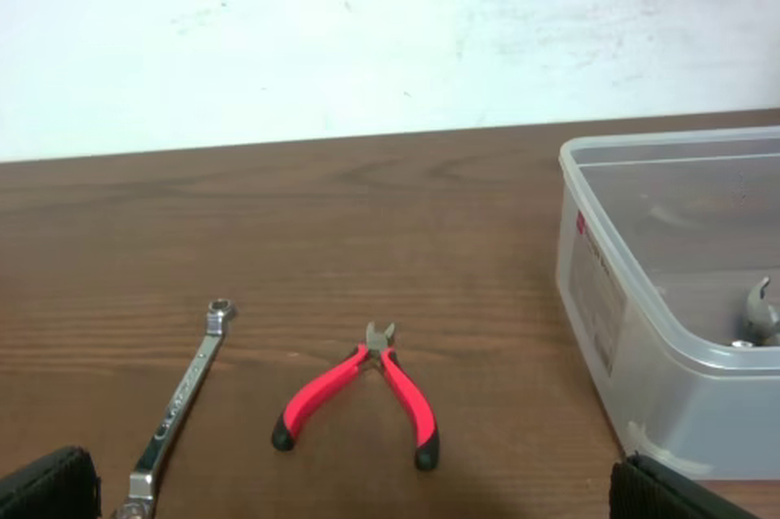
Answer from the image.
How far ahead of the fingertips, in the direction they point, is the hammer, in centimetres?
20
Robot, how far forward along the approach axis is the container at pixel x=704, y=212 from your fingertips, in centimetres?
26
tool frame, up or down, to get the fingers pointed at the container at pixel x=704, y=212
down
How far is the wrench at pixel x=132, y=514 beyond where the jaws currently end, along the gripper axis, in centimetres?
11
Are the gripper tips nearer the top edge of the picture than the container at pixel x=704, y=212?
no
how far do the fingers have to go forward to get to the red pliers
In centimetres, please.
21
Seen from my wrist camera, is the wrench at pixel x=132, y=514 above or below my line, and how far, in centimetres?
down 14
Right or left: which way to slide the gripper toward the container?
right
